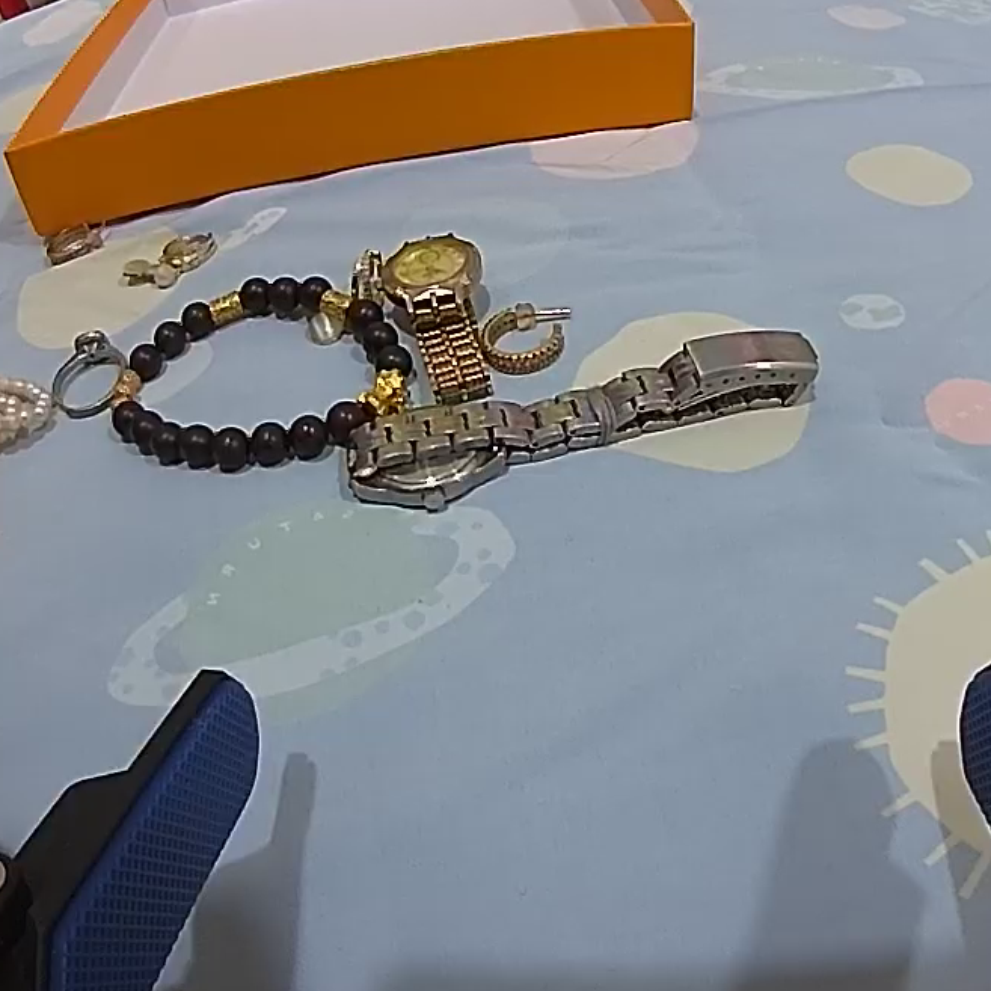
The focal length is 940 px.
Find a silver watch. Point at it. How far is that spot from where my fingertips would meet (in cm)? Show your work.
Where the fingertips would meet: pixel (621, 687), depth ≈ 12.9 cm
Silver watch: pixel (442, 453), depth ≈ 17.1 cm
Forward = object depth − fingertip depth = 17.1 − 12.9 = 4.2 cm
Right of the fingertips ≈ -3.3 cm
Down from the fingertips ≈ -3.2 cm
Total distance = √(forward² + right² + down²) = √(4.2² + (-3.3)² + (-3.2)²) = 6.2 cm
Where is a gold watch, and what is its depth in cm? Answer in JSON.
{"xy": [435, 276], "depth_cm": 20.0}
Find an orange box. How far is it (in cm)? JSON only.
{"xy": [468, 23], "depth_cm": 33.6}
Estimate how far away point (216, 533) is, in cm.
16.5
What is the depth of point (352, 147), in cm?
25.0
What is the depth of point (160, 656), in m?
0.146
